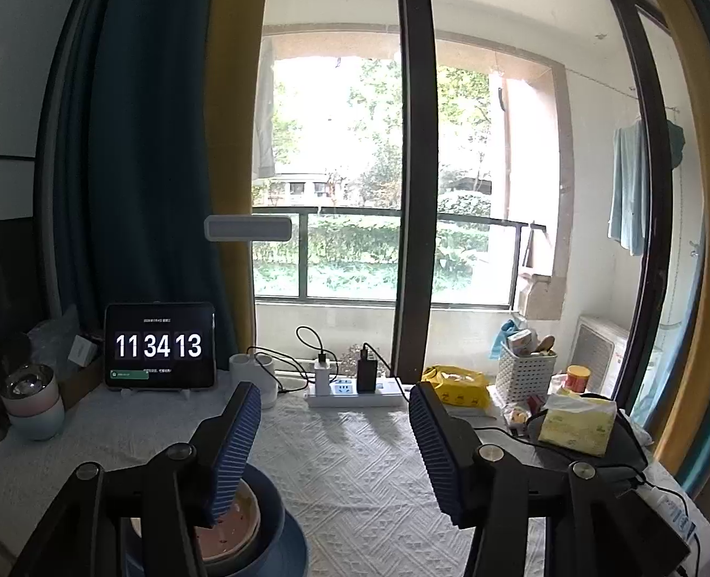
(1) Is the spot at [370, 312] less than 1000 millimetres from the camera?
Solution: No.
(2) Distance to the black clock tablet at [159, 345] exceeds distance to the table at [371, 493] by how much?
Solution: About 195 millimetres.
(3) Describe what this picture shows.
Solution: Two black robot grippers reach over a cloth-covered table with bowls, a tablet showing the time, a power strip and a tissue pack, in front of a glass door leading to a balcony.
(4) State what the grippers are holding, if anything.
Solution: The grippers don't appear to be holding anything.
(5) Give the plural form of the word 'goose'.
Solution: Geese
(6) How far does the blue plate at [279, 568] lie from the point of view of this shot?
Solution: About 236 millimetres.
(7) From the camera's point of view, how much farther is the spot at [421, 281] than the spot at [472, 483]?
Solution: About 659 millimetres.
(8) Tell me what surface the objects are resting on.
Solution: They are on a table covered with a white textured cloth.
